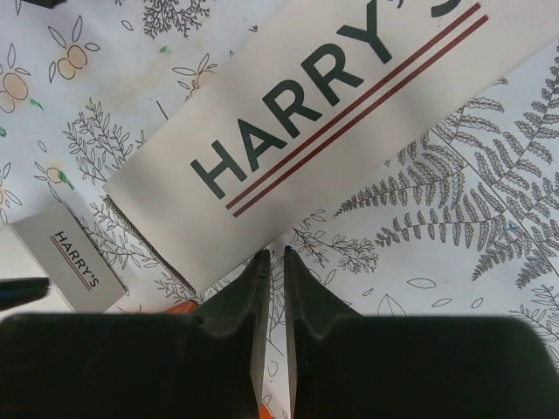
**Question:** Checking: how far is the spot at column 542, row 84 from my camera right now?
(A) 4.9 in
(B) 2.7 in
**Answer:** A

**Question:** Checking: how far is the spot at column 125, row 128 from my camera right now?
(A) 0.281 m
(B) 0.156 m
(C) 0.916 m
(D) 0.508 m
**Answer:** B

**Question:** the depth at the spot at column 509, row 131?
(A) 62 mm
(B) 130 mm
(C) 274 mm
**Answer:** B

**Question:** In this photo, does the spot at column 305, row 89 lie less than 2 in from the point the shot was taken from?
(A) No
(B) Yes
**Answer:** A

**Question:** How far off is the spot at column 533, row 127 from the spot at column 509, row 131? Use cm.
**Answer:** 0.8 cm

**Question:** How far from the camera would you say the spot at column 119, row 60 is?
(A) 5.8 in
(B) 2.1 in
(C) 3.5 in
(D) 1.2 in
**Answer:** A

